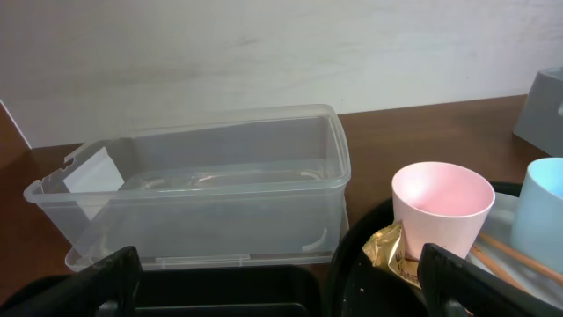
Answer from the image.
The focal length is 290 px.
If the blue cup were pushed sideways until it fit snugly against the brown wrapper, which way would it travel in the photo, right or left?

Left.

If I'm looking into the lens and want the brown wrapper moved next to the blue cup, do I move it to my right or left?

Left.

